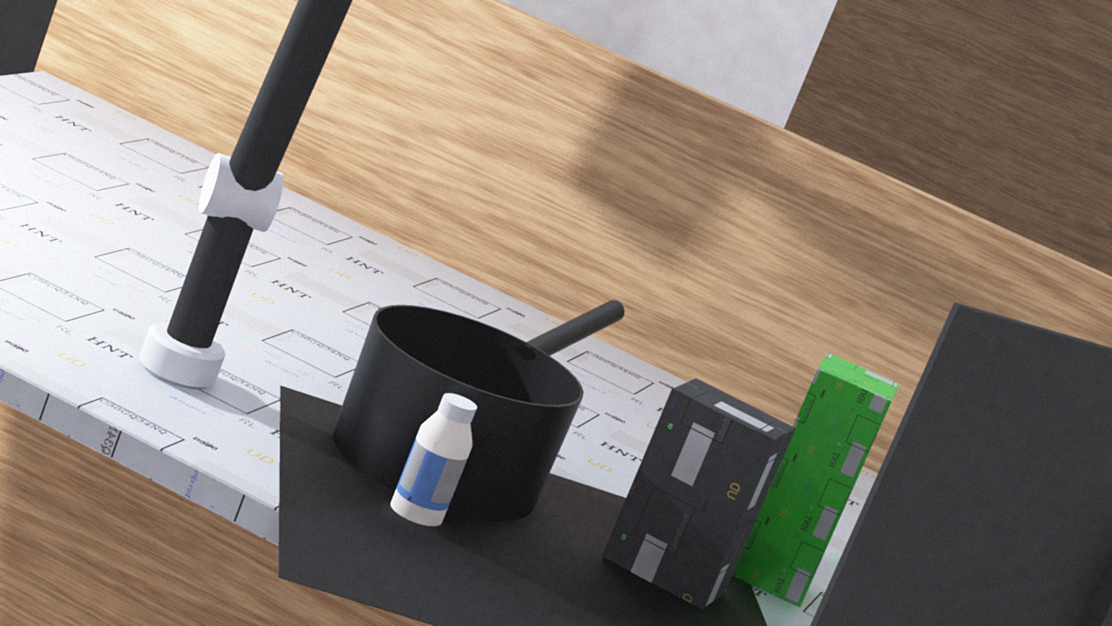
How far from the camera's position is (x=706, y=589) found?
2274 mm

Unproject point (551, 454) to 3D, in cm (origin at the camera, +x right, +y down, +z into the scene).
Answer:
(-0.4, 12.4, 231.0)

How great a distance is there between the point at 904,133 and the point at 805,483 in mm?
2142

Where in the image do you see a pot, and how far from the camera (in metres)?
[496,423], 2.247 metres

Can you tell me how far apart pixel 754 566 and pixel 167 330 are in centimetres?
57.1

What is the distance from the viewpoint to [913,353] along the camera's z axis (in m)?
2.840

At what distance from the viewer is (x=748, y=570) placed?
2.382 metres

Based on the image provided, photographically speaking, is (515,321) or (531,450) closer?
(531,450)

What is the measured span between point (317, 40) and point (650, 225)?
80.0 cm

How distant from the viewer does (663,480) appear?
2277 millimetres

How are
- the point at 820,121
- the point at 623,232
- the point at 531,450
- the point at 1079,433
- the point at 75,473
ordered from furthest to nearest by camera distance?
the point at 820,121 > the point at 75,473 > the point at 623,232 > the point at 531,450 > the point at 1079,433

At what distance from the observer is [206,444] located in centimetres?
220.7

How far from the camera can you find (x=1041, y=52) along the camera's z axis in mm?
4321

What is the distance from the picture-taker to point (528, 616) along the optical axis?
2.120 metres

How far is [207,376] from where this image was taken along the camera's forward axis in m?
2.319

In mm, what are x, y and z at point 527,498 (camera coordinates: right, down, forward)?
(-26, 164, 2312)

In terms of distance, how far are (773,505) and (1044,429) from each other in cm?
39.9

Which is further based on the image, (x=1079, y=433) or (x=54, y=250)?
(x=54, y=250)
